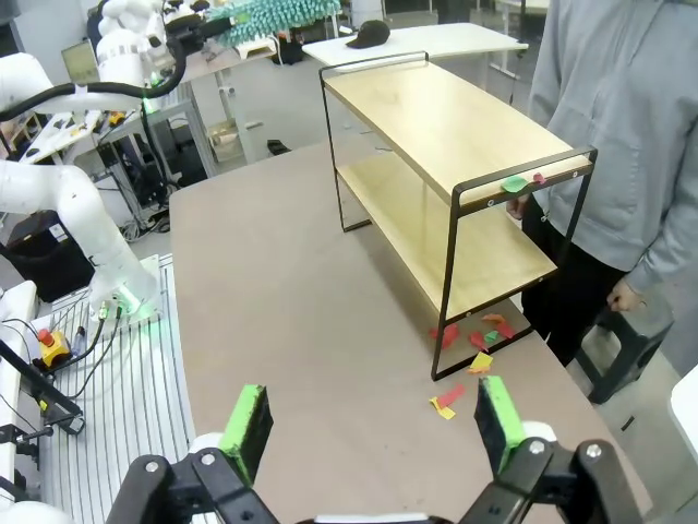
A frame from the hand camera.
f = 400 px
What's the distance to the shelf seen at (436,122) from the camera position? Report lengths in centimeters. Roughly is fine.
45
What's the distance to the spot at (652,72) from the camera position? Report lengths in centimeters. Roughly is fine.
35
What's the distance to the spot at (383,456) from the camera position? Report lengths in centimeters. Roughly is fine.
51
